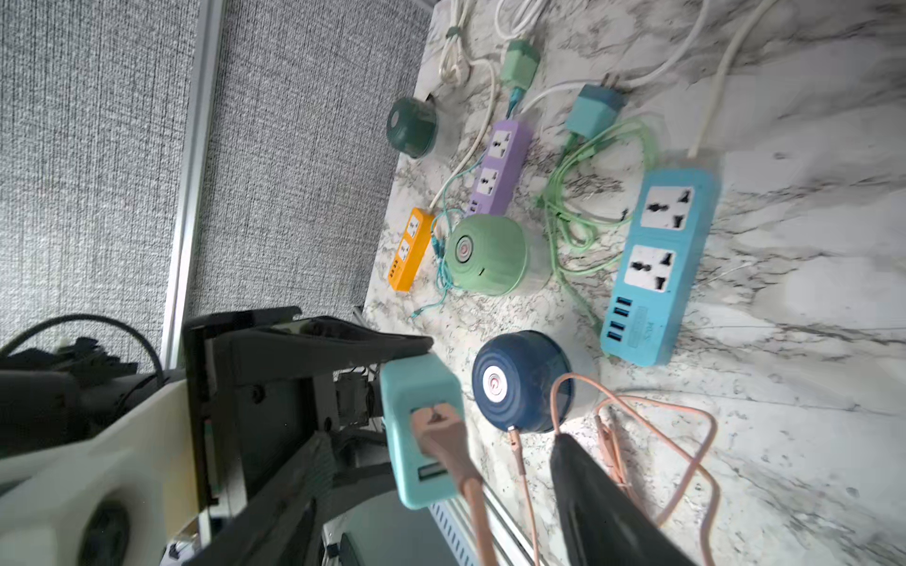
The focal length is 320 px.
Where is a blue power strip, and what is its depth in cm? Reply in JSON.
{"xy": [677, 199], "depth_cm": 26.6}
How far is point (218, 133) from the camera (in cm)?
63.4
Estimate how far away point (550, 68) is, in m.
0.424
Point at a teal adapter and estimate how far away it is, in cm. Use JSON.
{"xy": [599, 103], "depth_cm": 33.4}
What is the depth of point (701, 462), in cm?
25.6
